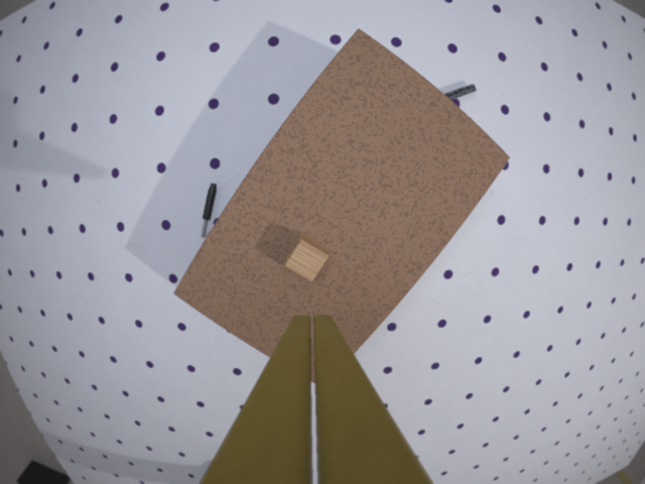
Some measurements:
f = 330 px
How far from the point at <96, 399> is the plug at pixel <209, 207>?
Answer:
about 13.6 inches
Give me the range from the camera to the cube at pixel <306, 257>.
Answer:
about 8.3 inches
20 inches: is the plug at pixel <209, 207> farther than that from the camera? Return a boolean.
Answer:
false
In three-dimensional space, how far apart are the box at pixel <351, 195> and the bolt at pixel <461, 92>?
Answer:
about 6.0 inches
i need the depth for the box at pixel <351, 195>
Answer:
about 8.7 inches
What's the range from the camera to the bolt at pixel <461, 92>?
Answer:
about 10.2 inches
